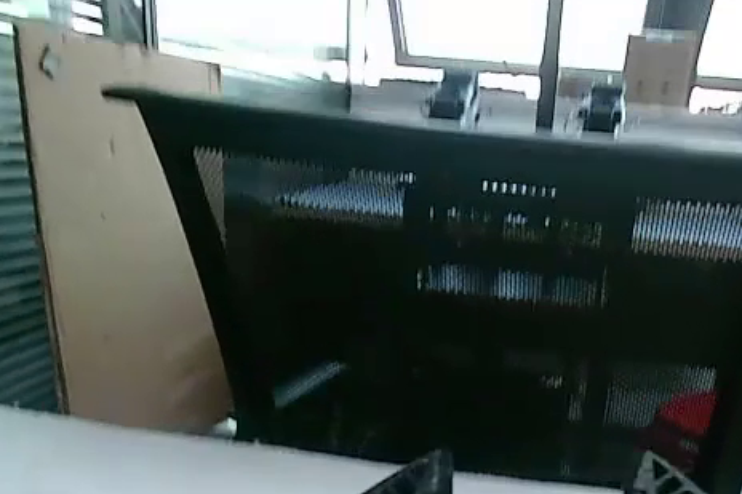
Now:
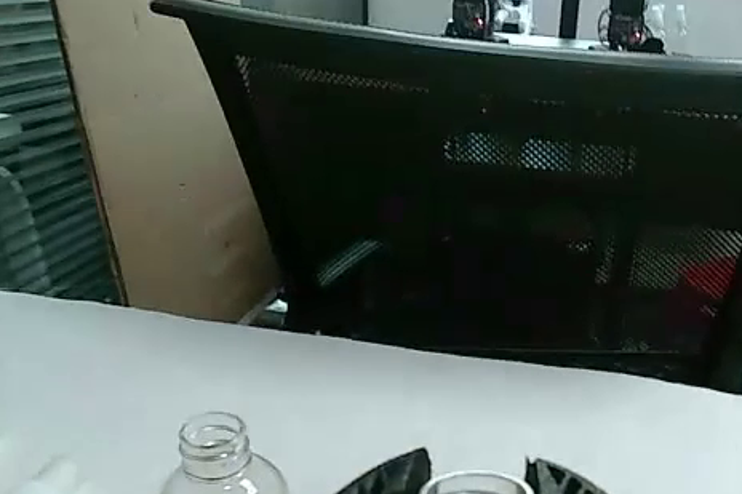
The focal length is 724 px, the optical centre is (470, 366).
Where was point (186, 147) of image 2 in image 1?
[150, 272]
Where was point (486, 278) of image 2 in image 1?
[460, 390]
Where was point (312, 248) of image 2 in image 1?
[269, 359]
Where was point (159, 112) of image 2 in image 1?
[123, 235]
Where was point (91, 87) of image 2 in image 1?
[56, 206]
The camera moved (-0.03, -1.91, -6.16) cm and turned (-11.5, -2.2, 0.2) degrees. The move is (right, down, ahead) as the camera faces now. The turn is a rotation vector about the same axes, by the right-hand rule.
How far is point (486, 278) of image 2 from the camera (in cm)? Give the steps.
Match in image 1: (460, 390)
Lens distortion: small
Corrected for the turn = (460, 390) rotated by (11.5, 2.2, -0.2) degrees = (488, 243)
Shift in y = 243 - 278 = -35 px
Pixels from centre = 243 - 366 = -123 px
Depth = (focal length × move down - pixels from centre × move ahead) / shift = (724 × (-1.91) - (-123) × (-6.16)) / (-35) = (-1382.84 - 757.68) / (-35) = -2140.52 / (-35) = 61.2 cm
